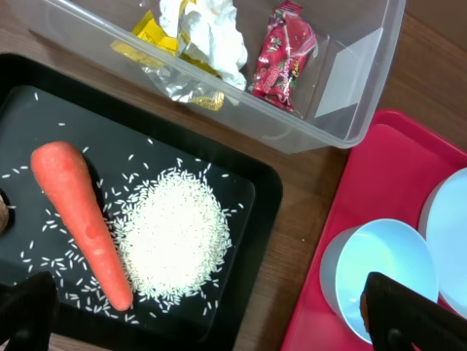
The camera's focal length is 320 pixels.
(1) If a cloth were dragged sideways across the view toward the right, which would be the final one it met, the red wrapper or the carrot?
Solution: the red wrapper
(2) Which of the red wrapper or the carrot would come nearer the other if slid rightward in the camera's view?
Solution: the carrot
(3) Reading the image from its top edge downward, does the carrot come after the white tissue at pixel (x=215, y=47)?
Solution: yes
